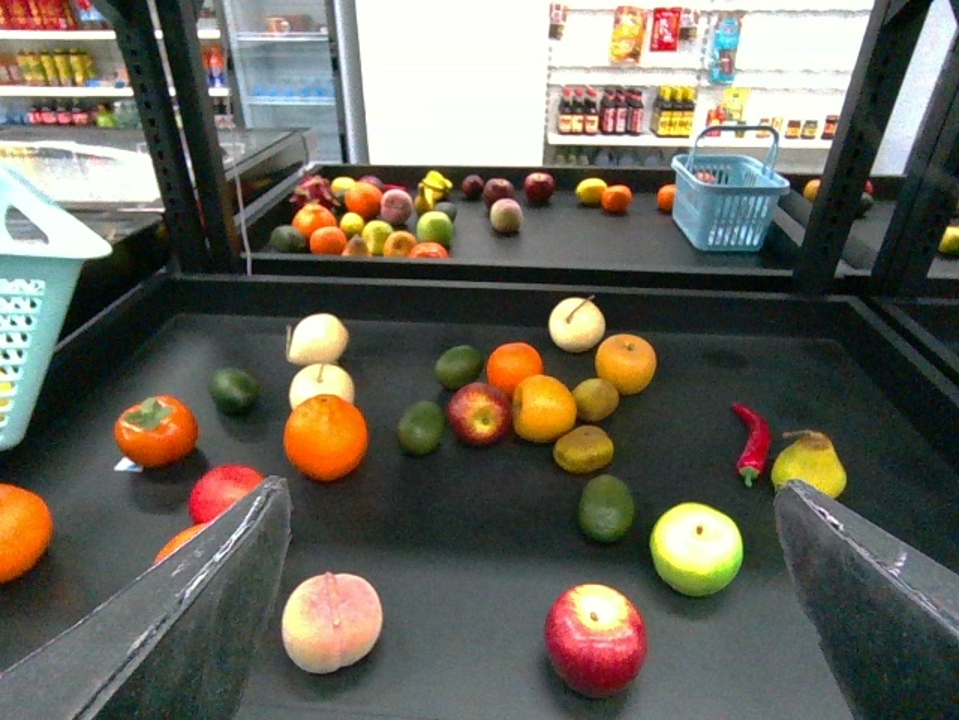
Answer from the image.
Q1. Gripper needs to go left or right to reach the red apple?
A1. Pretty sure it's right.

Q2. Distance the end effector must still advance to draw level with the red apple, in mm?
A2. 219 mm or so.

